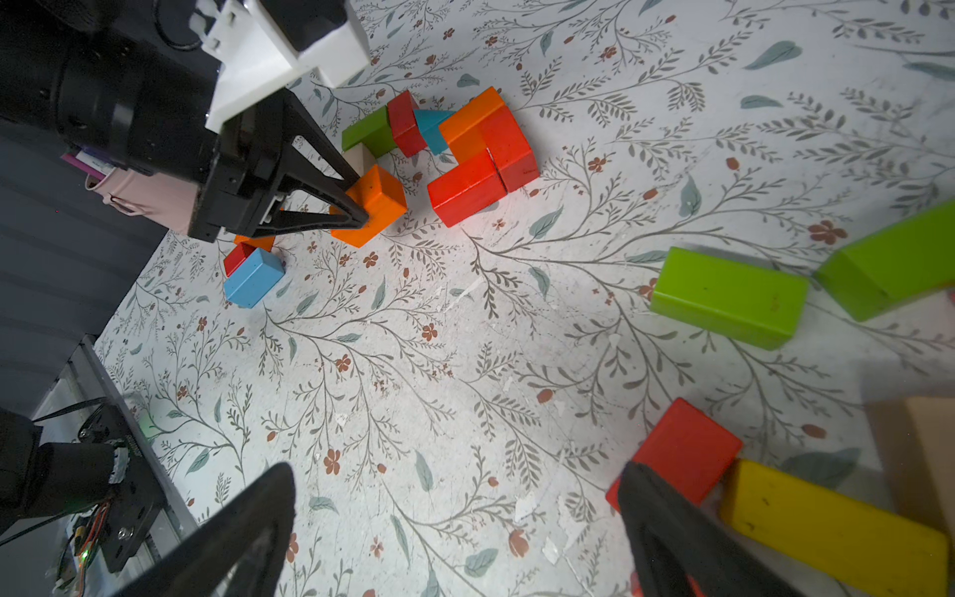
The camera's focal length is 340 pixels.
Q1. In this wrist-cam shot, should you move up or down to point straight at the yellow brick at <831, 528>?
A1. It has to go down to point at the yellow brick at <831, 528>.

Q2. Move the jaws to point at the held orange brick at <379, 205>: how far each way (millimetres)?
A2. 67 millimetres to the left and 28 millimetres up should do it.

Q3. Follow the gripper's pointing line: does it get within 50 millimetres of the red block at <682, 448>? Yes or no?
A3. No.

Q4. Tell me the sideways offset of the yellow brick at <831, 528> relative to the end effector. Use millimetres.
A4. Probably 143 millimetres to the right.

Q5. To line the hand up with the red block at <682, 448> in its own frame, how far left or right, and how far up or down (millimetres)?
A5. The in-plane displacement from the gripper axis to the red block at <682, 448> amounts to 102 millimetres to the right and 43 millimetres down.

